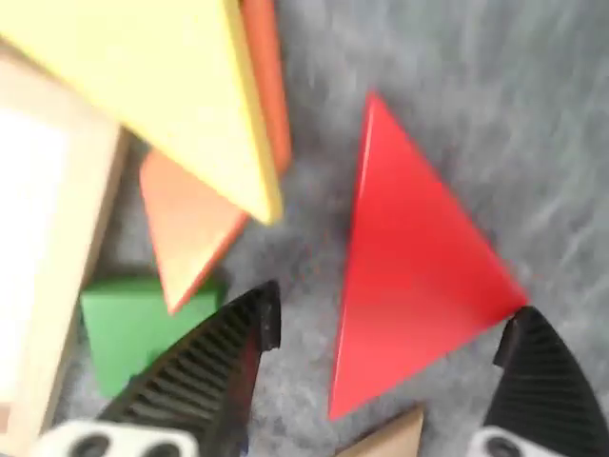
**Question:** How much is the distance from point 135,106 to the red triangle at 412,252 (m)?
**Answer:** 0.07 meters

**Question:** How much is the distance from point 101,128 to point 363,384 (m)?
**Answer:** 0.10 meters

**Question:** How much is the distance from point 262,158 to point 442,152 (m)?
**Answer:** 0.05 meters

